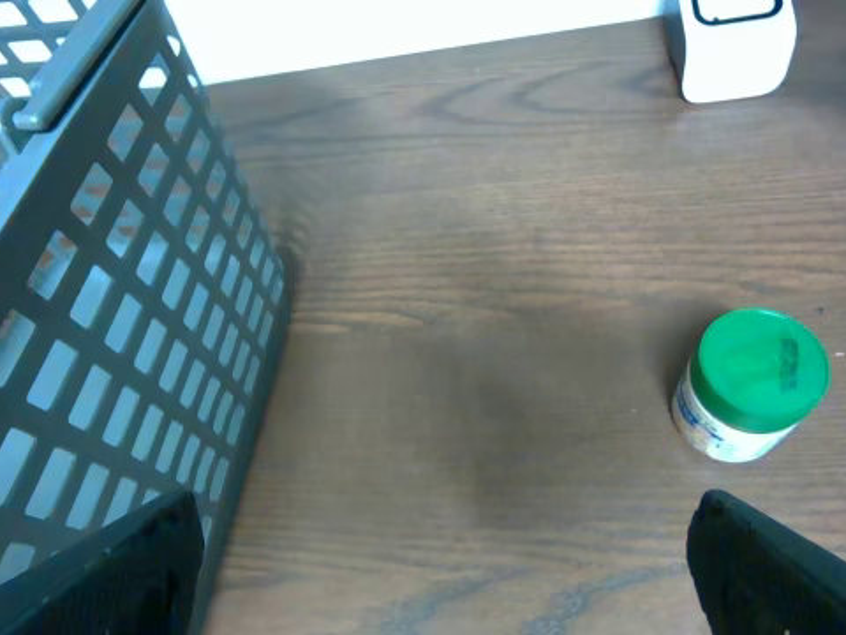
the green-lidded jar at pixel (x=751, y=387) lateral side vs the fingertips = right
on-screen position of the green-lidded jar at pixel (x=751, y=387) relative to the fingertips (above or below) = above
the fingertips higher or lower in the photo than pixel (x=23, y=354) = lower
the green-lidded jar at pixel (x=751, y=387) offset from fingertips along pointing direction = 18.0cm
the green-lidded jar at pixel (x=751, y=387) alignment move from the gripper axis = right 16.2cm; down 9.1cm
